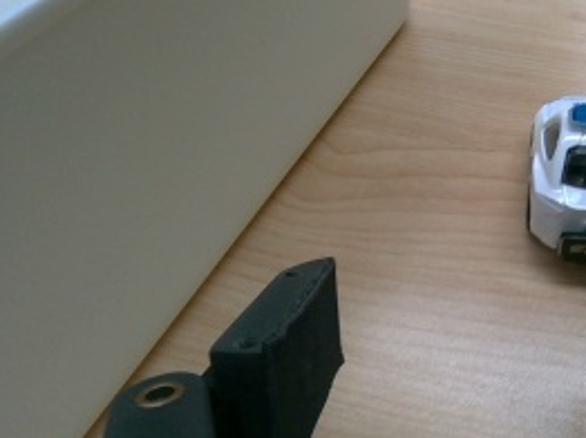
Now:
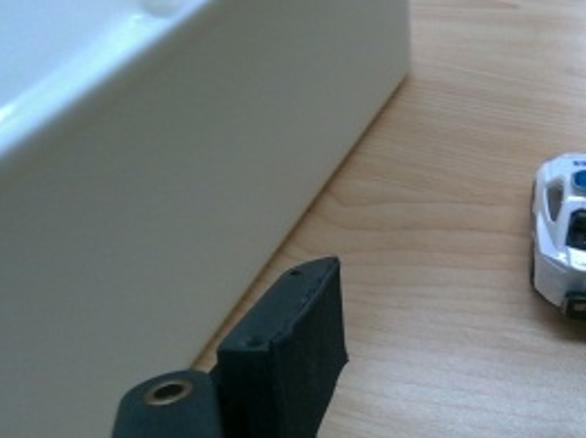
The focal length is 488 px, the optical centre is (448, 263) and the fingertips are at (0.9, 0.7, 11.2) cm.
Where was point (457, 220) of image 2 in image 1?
[454, 166]
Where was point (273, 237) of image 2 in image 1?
[264, 188]
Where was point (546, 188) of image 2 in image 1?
[544, 129]
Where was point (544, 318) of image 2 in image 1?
[541, 262]
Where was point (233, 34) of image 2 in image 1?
out of view
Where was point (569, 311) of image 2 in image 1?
[564, 253]
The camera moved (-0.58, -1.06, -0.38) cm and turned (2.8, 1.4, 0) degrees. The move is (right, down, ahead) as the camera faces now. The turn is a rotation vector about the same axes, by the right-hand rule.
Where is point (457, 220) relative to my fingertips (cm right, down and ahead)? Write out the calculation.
In image 1: (454, 166)
Lens distortion: small
With the camera's turn undone = (454, 166) rotated by (-2.8, -1.4, 0) degrees = (442, 191)
Shift in y = 191 - 220 = -29 px
Pixels from centre = 191 - 263 = -72 px
Depth = (focal length · move down - pixels from centre · move ahead) / shift = (488 · (-1.06) - (-72) · (-0.38)) / (-29) = (-517.28 - 27.36) / (-29) = -544.64 / (-29) = 18.8 cm
Right of the camera = (x - centre x) · depth / focal length = (457 - 448) · 18.8 / 488 = 0.3 cm
Down from the camera = (y - centre y) · depth / focal length = (220 - 263) · 18.8 / 488 = -1.7 cm
From the fingertips = (right, down, depth) - fingertips = (0.3, -1.7, 18.8) - (0.9, 0.7, 11.2) = (-0.6, -2.4, 7.6) cm
If I closed now, would that point be between the fingertips? no
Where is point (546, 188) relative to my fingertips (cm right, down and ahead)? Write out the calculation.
In image 1: (544, 129)
Lens distortion: small
With the camera's turn undone = (544, 129) rotated by (-2.8, -1.4, 0) degrees = (531, 155)
Shift in y = 155 - 188 = -33 px
Pixels from centre = 155 - 263 = -108 px
Depth = (focal length · move down - pixels from centre · move ahead) / shift = (488 · (-1.06) - (-108) · (-0.38)) / (-33) = (-517.28 - 41.04) / (-33) = -558.32 / (-33) = 16.9 cm
Right of the camera = (x - centre x) · depth / focal length = (546 - 448) · 16.9 / 488 = 3.4 cm
Down from the camera = (y - centre y) · depth / focal length = (188 - 263) · 16.9 / 488 = -2.6 cm
From the fingertips = (right, down, depth) - fingertips = (3.4, -2.6, 16.9) - (0.9, 0.7, 11.2) = (2.5, -3.3, 5.7) cm
If I closed now, would that point be between the fingertips? no
